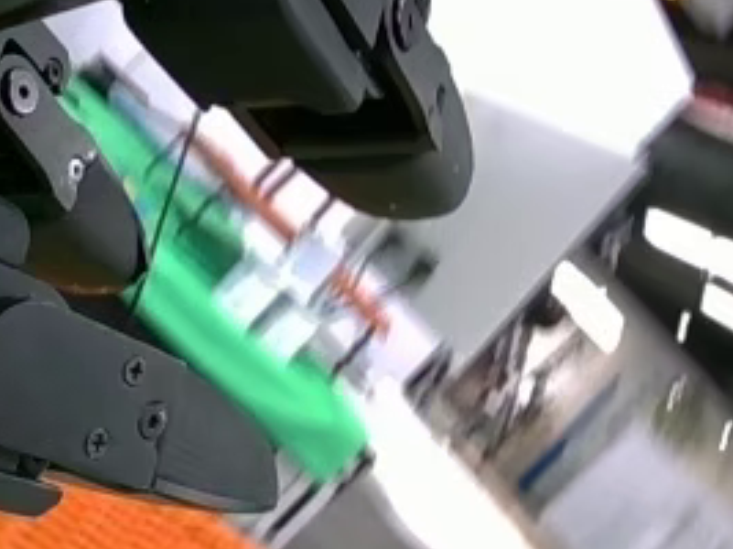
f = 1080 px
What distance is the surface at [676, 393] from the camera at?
The surface at [676, 393] sits about 205.6 in away.
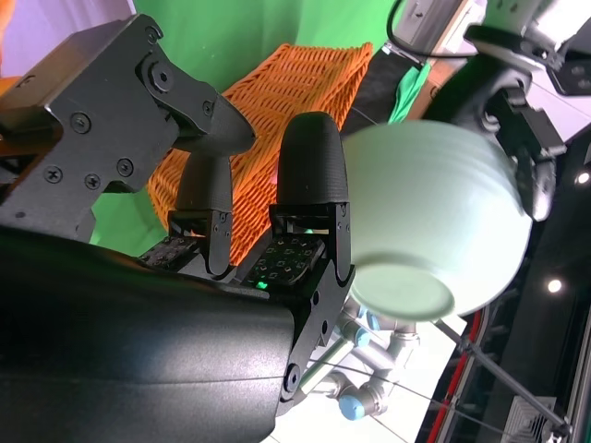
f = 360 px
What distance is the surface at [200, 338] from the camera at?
The surface at [200, 338] sits about 3.0 in away.
